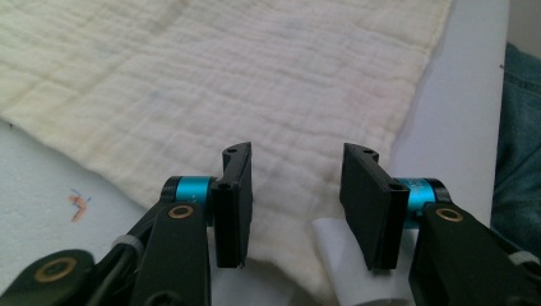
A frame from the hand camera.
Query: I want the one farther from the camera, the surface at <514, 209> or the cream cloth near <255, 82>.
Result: the surface at <514, 209>
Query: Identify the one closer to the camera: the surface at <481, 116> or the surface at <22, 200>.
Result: the surface at <22, 200>
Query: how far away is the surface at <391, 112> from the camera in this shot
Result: 5.4 in
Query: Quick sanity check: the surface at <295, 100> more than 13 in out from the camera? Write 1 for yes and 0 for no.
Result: 0
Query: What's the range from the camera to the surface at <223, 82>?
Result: 5.5 in
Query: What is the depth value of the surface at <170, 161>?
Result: 4.6 in
